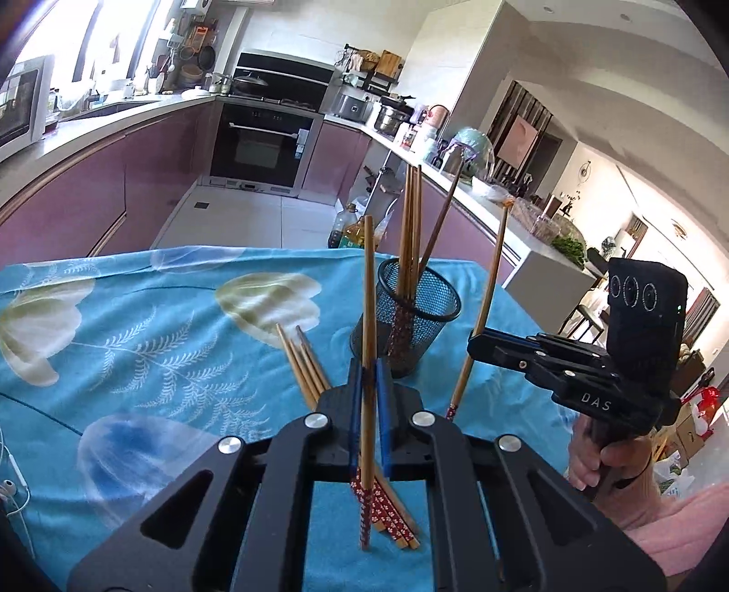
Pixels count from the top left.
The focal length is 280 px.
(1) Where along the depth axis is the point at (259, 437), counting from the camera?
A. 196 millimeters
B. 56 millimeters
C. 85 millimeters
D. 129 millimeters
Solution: A. 196 millimeters
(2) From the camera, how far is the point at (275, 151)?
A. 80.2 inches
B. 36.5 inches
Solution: A. 80.2 inches
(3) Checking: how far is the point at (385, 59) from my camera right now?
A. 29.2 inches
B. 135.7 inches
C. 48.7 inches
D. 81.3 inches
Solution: D. 81.3 inches
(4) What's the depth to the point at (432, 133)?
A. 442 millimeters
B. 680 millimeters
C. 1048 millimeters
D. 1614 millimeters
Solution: D. 1614 millimeters
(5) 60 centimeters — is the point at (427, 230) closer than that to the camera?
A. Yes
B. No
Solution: B. No
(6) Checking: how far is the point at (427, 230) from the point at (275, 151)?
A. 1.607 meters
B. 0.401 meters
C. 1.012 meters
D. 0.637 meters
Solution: A. 1.607 meters
